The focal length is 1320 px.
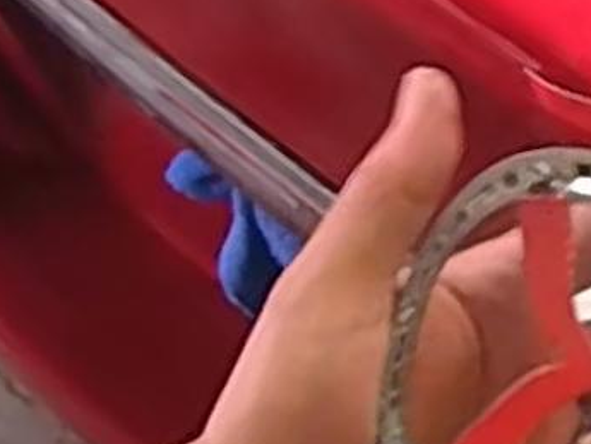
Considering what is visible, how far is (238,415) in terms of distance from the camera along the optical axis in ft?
1.04

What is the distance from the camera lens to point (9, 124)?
974 millimetres

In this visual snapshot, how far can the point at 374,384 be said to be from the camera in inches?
12.33

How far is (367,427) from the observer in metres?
0.31

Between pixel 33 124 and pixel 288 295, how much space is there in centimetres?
66.8

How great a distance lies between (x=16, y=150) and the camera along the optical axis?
965 mm

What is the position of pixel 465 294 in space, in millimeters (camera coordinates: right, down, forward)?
(44, 19, 338)

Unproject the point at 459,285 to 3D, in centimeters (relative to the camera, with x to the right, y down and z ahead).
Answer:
(4.2, 1.6, 33.8)

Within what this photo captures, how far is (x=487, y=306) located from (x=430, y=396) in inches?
1.10

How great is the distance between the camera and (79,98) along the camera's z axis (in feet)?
2.98

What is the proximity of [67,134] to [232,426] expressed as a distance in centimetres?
64.5

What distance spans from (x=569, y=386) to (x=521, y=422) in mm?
15

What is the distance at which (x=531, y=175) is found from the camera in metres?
0.32

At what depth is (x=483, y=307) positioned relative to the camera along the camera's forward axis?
337mm

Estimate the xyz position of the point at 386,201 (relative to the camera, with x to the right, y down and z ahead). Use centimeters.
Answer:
(2.2, -0.5, 31.6)

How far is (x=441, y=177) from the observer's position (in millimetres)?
319
